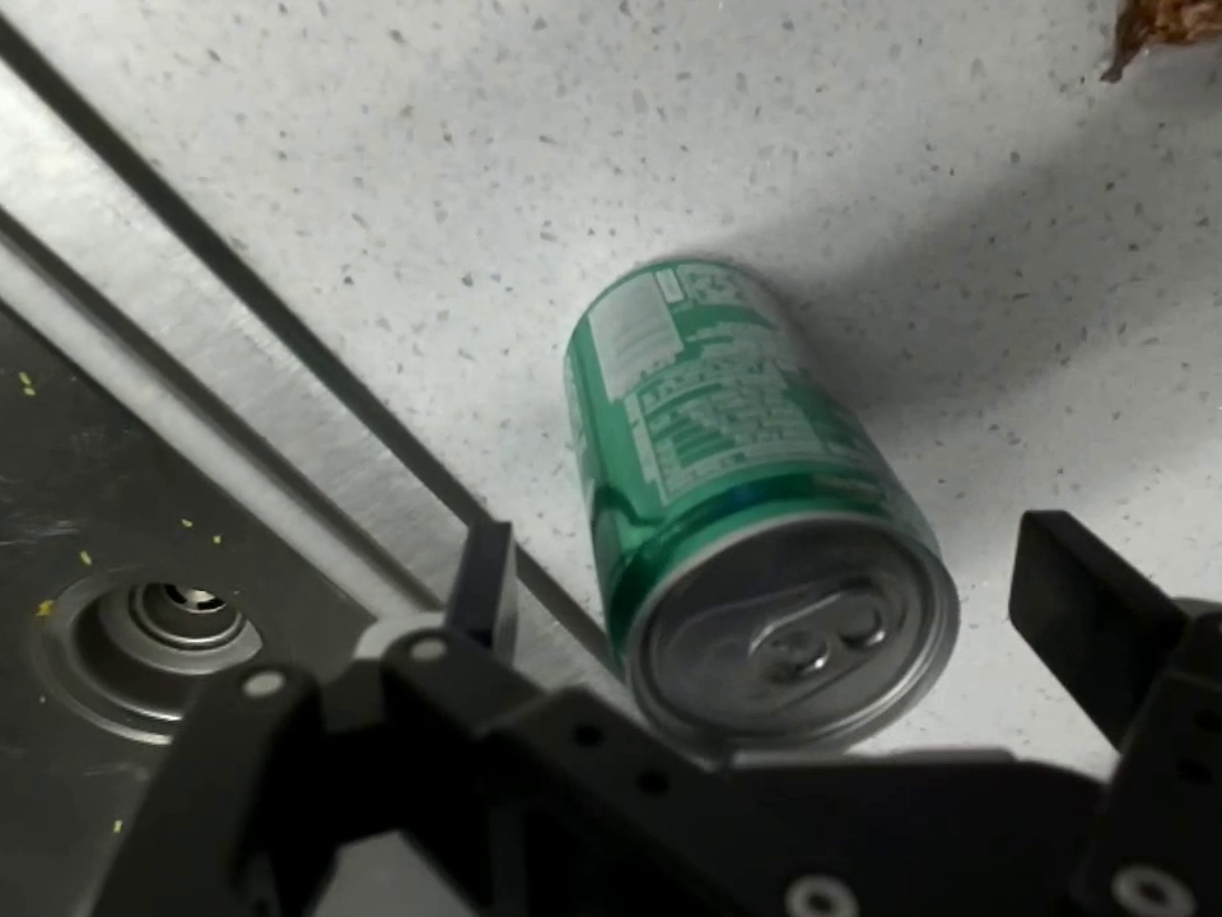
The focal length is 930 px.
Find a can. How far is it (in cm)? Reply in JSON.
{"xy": [782, 603], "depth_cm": 14.7}
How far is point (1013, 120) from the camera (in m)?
0.21
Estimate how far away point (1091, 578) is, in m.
0.14
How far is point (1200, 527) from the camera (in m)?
0.29
